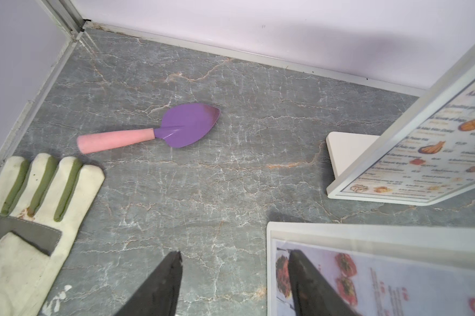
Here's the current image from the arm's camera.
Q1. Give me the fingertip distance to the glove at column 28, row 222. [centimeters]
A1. 32.9 centimeters

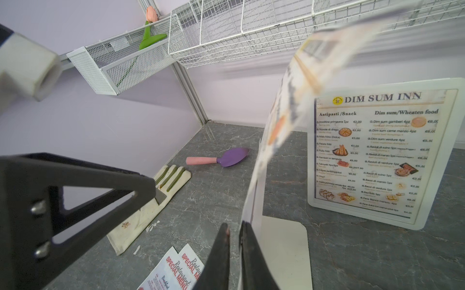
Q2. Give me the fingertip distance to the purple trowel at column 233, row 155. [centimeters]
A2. 42.8 centimeters

